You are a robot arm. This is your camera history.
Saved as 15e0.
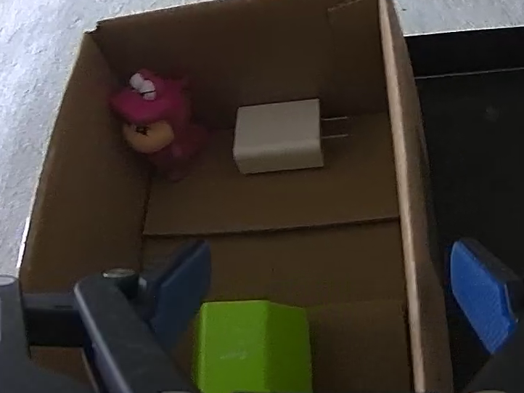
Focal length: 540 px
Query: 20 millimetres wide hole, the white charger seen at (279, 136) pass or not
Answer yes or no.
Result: No.
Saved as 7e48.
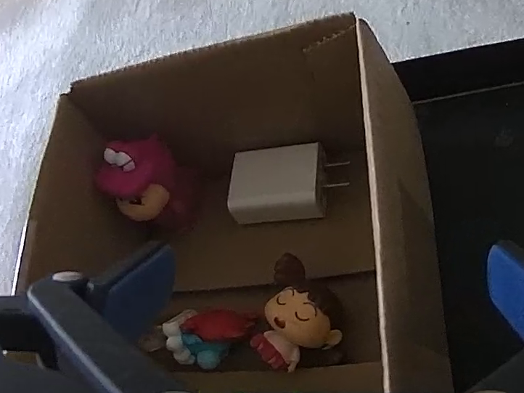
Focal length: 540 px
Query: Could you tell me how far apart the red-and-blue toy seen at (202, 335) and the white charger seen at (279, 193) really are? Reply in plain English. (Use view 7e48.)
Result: Around 78 millimetres, point to point.
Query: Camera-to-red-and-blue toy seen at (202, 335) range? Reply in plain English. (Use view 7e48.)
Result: That's 226 millimetres.
